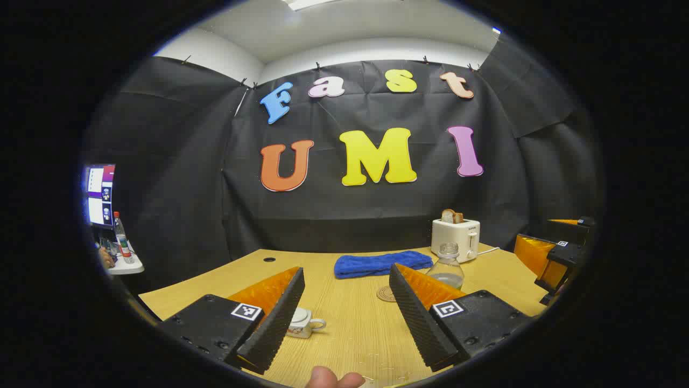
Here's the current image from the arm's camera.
The bottle at (447, 265) appears at a camera distance of 0.185 metres.
As the crow flies, the small white teapot at (304, 322) to the round coaster at (386, 294) is 0.222 metres.
As the crow flies, the bottle at (447, 265) to pixel (339, 306) is 0.260 metres.
From the lens, the round coaster at (386, 294) is about 0.345 metres away.
Subtracting the depth of pixel (395, 289) from that of the small white teapot at (304, 322) gives 0.087 metres.
